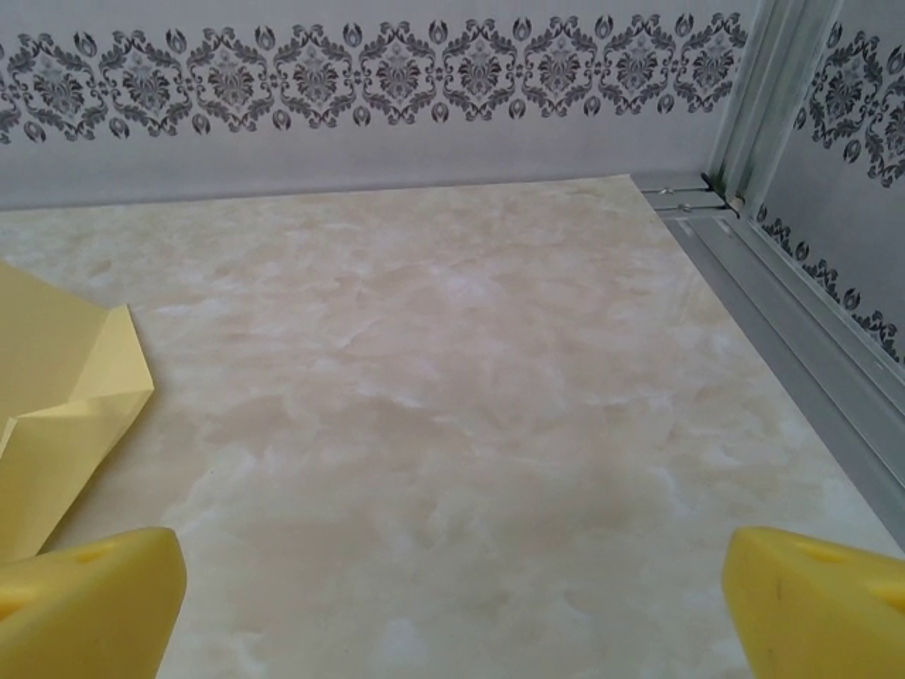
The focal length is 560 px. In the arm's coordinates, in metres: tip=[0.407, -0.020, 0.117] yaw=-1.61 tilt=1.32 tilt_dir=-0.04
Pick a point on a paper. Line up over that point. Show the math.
Paper: at (77, 385)
Going straight down, the gripper lands: below the image
Offset right in the image ≈ -0.178 m
Offset up in the image ≈ 0.140 m
Image right, in the arm's axes = (cos(yaw), sin(yaw)) = (cos(-1.61), sin(-1.61)) = (-0.039, -0.999)
Image up, in the arm's axes = (-sin(yaw), cos(yaw)) = (0.999, -0.039)
Move = offset right × image right + offset up × image up = -0.178 × (-0.039, -0.999) + 0.140 × (0.999, -0.039) = (0.147, 0.172) m
Target = tip + move = (0.407, -0.020) + (0.147, 0.172) = (0.554, 0.152) m
Distance to move = √(0.147² + 0.172²) = 0.226 m
Already lined up (within 0.02 m)? 0.226 ≥ 0.02, so no
